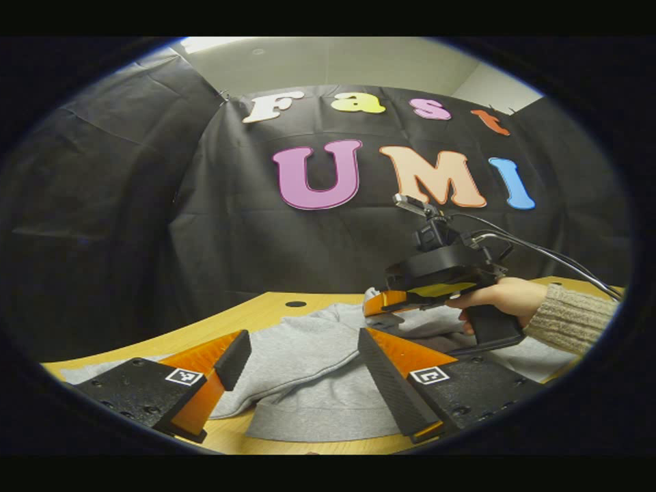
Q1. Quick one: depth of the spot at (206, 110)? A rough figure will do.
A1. approx. 685 millimeters

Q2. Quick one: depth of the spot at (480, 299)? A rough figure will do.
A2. approx. 162 millimeters

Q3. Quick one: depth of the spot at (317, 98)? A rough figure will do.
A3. approx. 784 millimeters

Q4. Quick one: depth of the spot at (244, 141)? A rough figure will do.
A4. approx. 732 millimeters

